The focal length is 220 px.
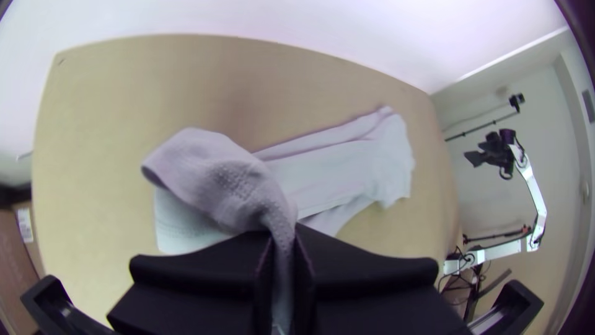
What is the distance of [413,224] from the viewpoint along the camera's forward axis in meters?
0.459

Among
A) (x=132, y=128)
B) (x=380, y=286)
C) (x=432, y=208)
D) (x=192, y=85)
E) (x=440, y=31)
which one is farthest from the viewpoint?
(x=432, y=208)

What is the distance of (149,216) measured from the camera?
205 millimetres

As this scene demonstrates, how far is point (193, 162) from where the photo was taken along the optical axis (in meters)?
0.106

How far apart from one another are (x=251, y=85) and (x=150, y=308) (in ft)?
1.072

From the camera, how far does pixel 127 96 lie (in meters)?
0.216

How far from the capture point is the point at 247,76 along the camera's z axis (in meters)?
0.315

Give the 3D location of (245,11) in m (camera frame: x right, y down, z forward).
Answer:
(-0.064, -0.262, 0.279)

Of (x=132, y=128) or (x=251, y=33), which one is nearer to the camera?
(x=132, y=128)

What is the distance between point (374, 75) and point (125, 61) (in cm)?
59.2

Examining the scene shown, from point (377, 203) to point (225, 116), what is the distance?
1.060ft

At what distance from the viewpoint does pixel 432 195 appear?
0.557m

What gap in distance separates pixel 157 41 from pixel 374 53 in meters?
0.513

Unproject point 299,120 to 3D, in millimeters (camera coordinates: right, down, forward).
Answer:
(26, -81, 345)

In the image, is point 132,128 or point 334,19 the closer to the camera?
point 132,128

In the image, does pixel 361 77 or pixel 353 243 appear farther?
pixel 361 77

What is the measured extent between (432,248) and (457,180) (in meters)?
1.483

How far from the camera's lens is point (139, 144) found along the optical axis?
0.709 ft

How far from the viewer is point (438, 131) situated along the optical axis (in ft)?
2.403

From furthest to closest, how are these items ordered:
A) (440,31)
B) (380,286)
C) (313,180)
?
(440,31), (313,180), (380,286)

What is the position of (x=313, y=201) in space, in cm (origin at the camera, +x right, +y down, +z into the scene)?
(4.4, 4.6, 31.2)

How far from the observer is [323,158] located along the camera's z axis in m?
0.344

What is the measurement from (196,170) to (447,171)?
91.9cm
